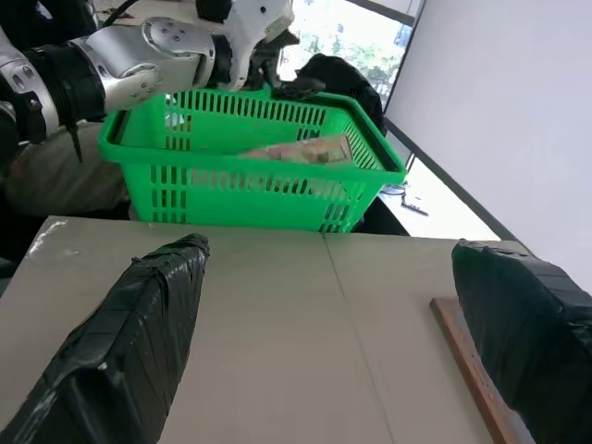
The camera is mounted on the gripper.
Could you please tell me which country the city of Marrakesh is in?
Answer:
Morocco.
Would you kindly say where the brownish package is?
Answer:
Inside the basket.
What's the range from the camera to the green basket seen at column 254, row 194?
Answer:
490 mm
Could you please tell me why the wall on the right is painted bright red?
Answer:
The wall on the right is actually a pale, whitish colour, not bright red.
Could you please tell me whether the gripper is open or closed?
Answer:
It is open.
